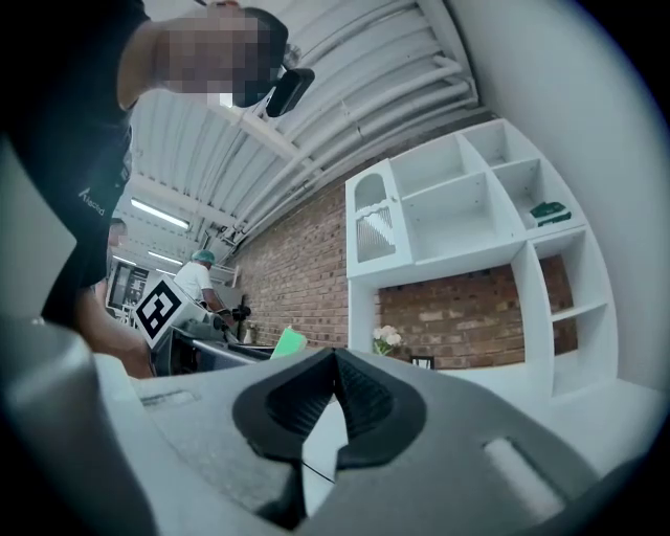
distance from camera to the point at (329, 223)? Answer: 1.49m
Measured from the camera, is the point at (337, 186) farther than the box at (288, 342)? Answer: yes
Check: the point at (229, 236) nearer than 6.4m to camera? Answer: yes
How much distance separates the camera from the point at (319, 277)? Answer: 1.35m
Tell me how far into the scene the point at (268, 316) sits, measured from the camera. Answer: 1.69m
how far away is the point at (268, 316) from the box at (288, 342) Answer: 1.78m
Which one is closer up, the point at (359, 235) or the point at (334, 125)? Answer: the point at (359, 235)
